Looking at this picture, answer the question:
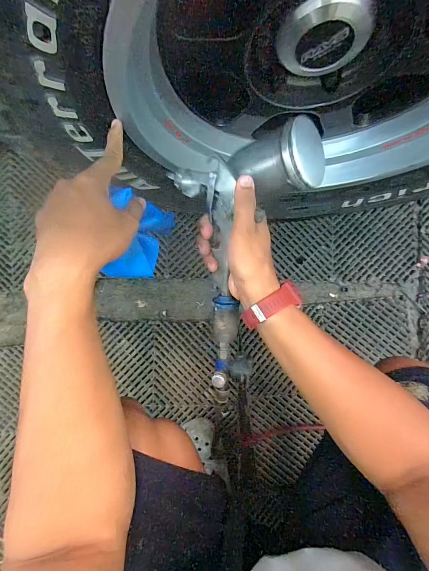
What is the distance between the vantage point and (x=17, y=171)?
76.3 centimetres

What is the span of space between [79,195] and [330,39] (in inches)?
12.73

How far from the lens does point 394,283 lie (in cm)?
71.5

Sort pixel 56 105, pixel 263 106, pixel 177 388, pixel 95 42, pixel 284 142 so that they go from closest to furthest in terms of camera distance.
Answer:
1. pixel 95 42
2. pixel 56 105
3. pixel 284 142
4. pixel 263 106
5. pixel 177 388

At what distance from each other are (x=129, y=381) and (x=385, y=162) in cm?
68.2

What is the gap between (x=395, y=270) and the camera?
2.343 feet

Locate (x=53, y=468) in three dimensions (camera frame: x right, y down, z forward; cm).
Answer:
(-12.4, 14.2, 22.5)

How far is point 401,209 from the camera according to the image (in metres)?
0.72

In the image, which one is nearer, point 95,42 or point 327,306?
point 95,42

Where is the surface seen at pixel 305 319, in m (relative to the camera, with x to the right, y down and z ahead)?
(0.101, 0.038, 0.325)

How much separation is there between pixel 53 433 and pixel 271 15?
0.47 meters

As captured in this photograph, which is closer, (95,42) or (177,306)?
(95,42)

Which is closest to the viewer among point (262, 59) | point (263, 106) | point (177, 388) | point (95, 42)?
point (95, 42)

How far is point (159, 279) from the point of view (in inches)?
28.16

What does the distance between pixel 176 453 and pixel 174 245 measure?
0.48 meters

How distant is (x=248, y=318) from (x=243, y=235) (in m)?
0.10

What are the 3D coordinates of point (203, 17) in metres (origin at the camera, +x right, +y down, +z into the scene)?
(-0.012, -0.292, 0.316)

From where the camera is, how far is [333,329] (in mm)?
698

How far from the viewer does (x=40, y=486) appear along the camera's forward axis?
0.22m

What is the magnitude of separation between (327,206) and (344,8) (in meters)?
0.31

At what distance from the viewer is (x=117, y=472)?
24.5 centimetres

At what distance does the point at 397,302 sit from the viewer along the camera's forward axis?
27.79 inches
